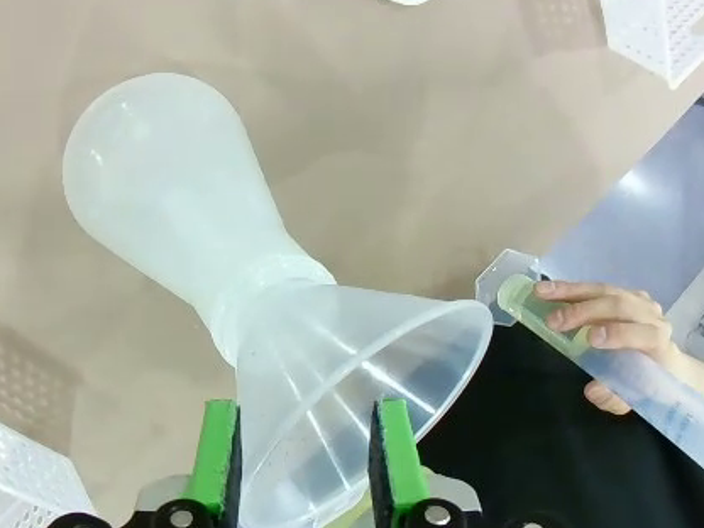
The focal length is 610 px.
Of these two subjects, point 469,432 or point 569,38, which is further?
point 469,432

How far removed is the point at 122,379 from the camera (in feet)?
1.281

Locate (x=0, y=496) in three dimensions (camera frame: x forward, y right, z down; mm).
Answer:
(378, -257, 173)

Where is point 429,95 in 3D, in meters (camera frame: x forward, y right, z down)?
(0.416, 0.055, -0.117)

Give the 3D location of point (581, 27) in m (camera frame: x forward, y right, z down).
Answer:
(0.468, 0.197, -0.197)

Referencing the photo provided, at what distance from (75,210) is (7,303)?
74 millimetres

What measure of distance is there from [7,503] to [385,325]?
1.292 ft

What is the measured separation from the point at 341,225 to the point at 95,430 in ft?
0.751

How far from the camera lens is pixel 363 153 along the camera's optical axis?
40.9cm

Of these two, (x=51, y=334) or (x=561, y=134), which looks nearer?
(x=51, y=334)

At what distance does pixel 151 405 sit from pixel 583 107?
441 mm

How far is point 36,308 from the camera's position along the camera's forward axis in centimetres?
33.0

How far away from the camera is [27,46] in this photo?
0.853ft

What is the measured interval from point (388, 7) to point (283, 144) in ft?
0.362

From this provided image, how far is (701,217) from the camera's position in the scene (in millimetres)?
3061

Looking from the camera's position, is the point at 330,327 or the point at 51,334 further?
the point at 51,334

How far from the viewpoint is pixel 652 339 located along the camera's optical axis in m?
0.398

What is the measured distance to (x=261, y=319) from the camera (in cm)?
17.6

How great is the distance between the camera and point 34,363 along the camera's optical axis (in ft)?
1.136

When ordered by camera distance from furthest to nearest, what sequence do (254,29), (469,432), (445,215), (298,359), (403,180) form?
(469,432) > (445,215) > (403,180) > (254,29) > (298,359)

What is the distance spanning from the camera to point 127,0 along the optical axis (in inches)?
10.93

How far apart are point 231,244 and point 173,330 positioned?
7.95 inches

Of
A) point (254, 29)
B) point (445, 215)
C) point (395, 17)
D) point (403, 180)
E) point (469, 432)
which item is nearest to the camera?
point (254, 29)
